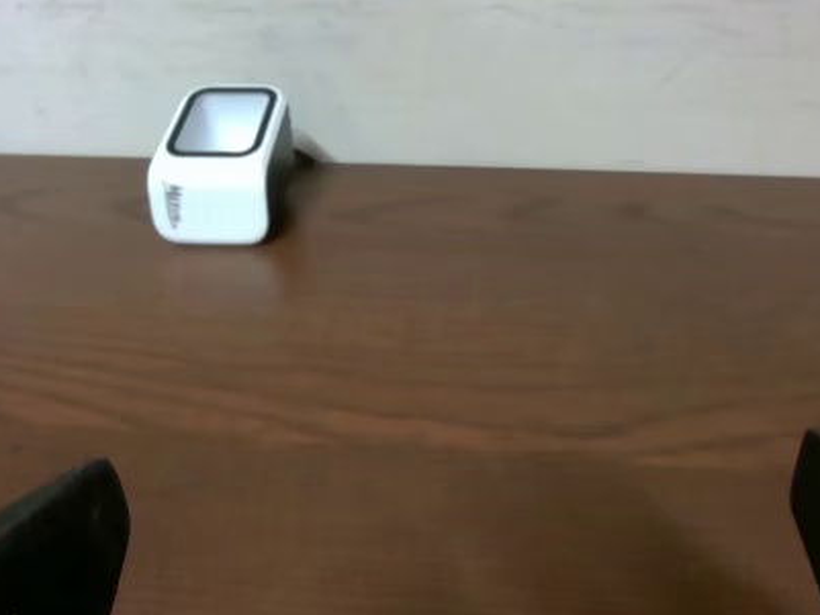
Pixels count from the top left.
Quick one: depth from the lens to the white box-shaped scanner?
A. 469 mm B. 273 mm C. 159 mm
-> A
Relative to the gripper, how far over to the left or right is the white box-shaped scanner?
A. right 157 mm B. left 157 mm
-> B
